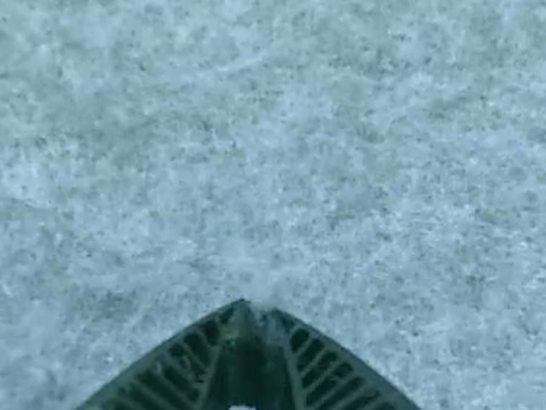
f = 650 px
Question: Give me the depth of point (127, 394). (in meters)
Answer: 0.10

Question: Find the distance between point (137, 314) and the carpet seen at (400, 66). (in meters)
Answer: 0.08

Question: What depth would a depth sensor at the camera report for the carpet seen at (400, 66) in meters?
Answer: 0.15

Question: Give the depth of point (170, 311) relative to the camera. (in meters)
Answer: 0.14

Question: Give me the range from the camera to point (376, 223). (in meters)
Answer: 0.15

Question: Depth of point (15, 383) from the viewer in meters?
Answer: 0.14

